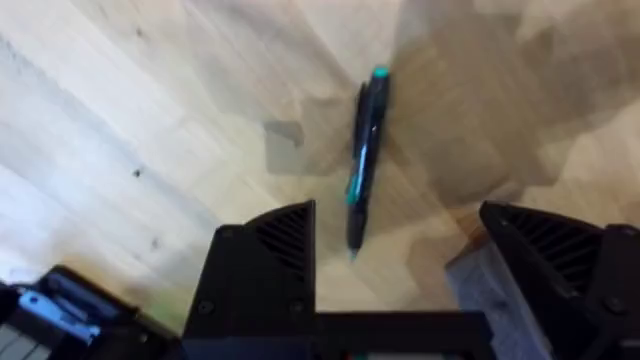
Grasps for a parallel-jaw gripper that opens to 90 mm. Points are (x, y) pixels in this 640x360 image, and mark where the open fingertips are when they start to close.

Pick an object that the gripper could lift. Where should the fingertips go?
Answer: [[335, 171], [389, 172]]

